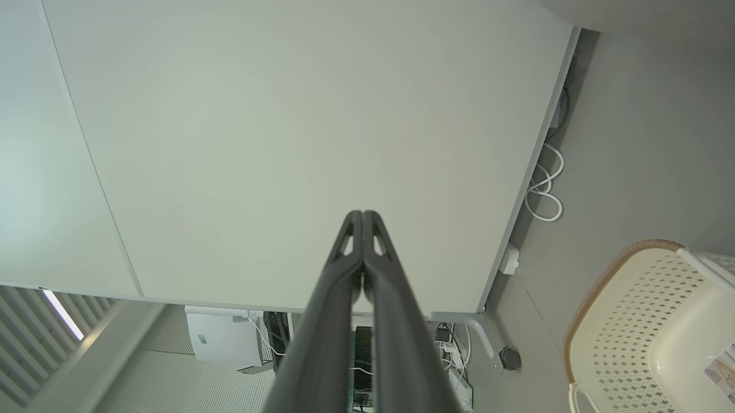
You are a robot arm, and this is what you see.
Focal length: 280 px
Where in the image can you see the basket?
<649, 321>
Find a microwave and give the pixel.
not in view
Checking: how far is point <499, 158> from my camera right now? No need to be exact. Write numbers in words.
seventy-two centimetres
